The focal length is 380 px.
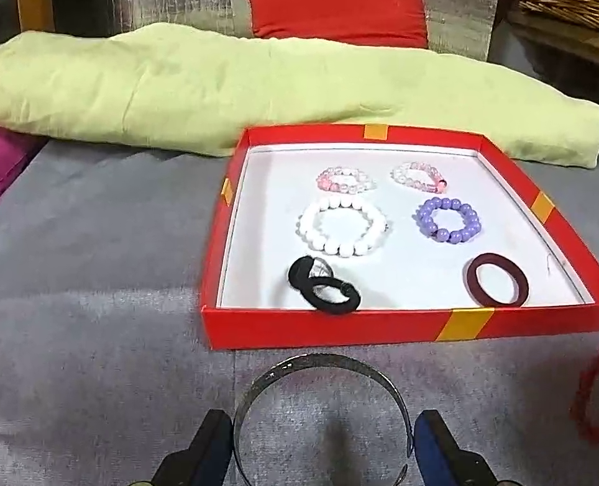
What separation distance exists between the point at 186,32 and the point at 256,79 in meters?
0.32

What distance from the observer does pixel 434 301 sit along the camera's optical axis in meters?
0.22

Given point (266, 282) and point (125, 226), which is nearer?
point (266, 282)

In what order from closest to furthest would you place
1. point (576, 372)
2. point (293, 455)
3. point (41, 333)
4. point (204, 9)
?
1. point (293, 455)
2. point (576, 372)
3. point (41, 333)
4. point (204, 9)

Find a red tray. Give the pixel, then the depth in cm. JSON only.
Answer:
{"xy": [408, 325], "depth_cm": 18.4}

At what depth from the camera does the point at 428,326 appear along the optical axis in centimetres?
18.5

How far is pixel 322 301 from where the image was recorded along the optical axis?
0.17 m

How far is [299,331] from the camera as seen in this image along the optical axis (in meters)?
0.19

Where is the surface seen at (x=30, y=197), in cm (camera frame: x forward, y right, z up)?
(34.8, -29.8, 6.7)

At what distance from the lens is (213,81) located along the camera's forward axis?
377mm

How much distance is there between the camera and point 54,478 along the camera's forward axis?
12.9cm

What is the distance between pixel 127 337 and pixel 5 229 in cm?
23.7

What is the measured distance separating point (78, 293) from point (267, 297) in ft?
0.45

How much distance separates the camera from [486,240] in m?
0.27

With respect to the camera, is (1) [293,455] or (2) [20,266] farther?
(2) [20,266]

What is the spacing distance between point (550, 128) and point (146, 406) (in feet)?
1.73

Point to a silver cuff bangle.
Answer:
(321, 439)

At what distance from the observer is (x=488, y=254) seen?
0.798 ft

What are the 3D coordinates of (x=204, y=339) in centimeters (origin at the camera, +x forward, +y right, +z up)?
(20.4, -5.4, -5.3)
